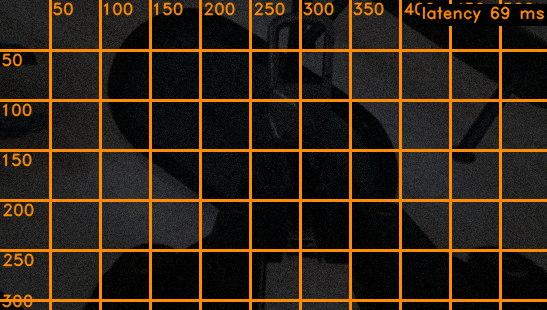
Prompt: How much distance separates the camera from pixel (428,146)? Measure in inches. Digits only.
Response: 11.4

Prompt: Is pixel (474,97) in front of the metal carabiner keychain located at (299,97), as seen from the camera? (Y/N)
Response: N

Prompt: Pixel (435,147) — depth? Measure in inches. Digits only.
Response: 11.4

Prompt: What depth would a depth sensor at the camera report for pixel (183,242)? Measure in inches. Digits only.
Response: 10.9

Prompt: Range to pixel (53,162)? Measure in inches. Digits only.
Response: 11.2

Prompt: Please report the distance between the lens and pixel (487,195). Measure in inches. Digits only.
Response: 11.3

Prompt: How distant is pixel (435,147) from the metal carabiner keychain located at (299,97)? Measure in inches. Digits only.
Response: 9.9

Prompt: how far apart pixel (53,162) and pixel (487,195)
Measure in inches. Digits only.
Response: 17.6

